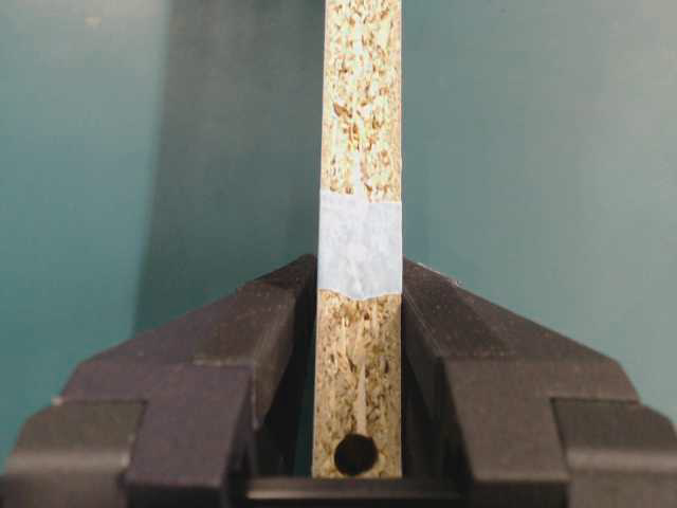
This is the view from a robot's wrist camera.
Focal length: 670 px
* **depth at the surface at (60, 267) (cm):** 16.4
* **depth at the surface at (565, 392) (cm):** 7.9
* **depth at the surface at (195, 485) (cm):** 6.7
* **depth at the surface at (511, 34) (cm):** 18.4
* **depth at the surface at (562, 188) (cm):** 17.6
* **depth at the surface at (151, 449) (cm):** 7.1
